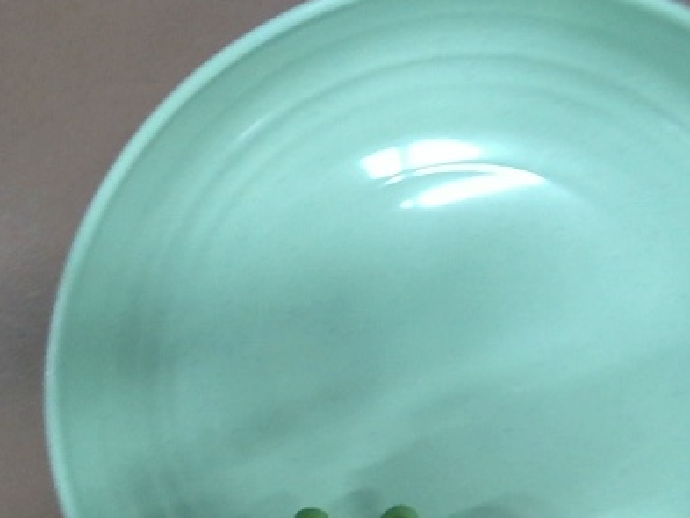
Say the depth of point (525, 57). Use cm. Roughly is fine. Format: JSON
Answer: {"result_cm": 16}
Quick one: depth of point (243, 116)? Use cm. Roughly is fine. Format: JSON
Answer: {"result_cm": 16}
What distance is point (601, 352) from the camera at? Use cm. Roughly is fine. Format: JSON
Answer: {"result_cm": 17}
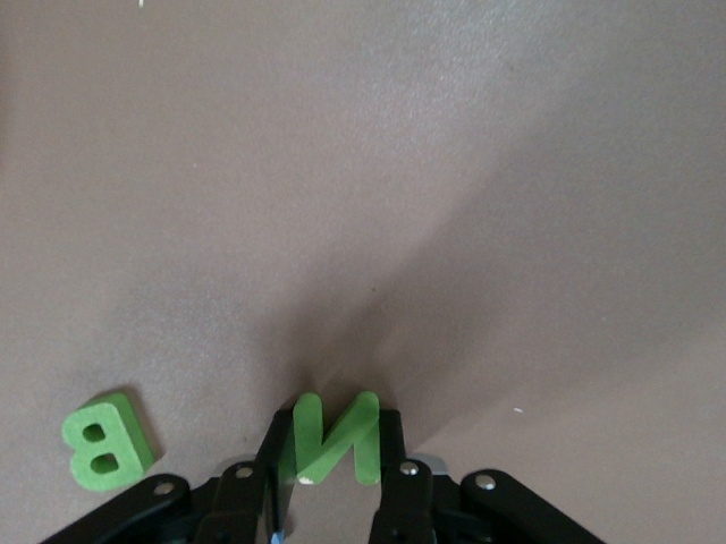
Say the depth of point (287, 219). Use cm. Roughly is fine. Format: JSON
Answer: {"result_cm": 14}
Quick one: depth of point (520, 261)? Use cm. Roughly is fine. Format: JSON
Answer: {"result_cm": 15}
What distance is point (492, 168) from the camera at? Use cm. Roughly is fine. Format: JSON
Answer: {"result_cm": 14}
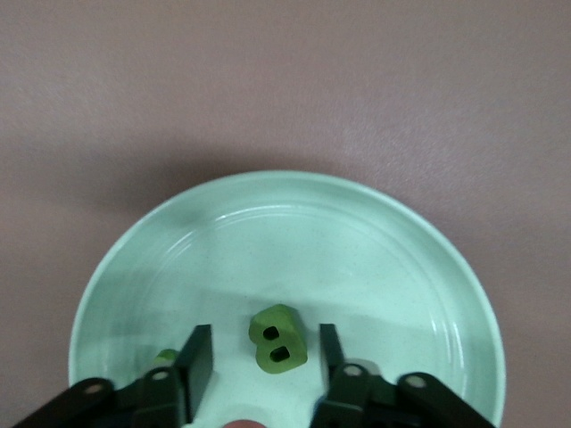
Say the depth of point (335, 409). Use cm. Roughly is fine. Format: JSON
Answer: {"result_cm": 9}
Quick one: depth of point (44, 358)? Use cm. Roughly is fine. Format: JSON
Answer: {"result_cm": 19}
What distance is point (315, 69) from the camera at? Use cm. Roughly is fine. Format: JSON
Answer: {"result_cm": 16}
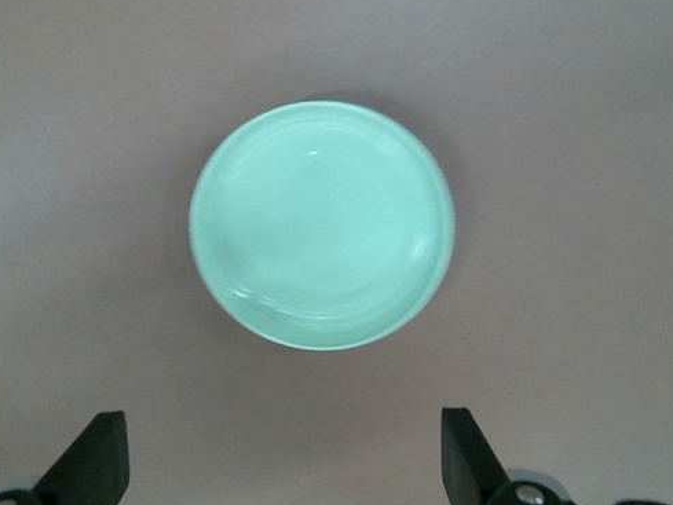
Say the depth of point (377, 204). Use cm. Roughly is fine. Format: JSON
Answer: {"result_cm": 42}
Quick one: depth of point (185, 99)? Use cm. Roughly is fine. Format: JSON
Answer: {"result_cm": 39}
What distance is point (504, 329) from the camera at? Use cm. Roughly is fine. Format: JSON
Answer: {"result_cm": 45}
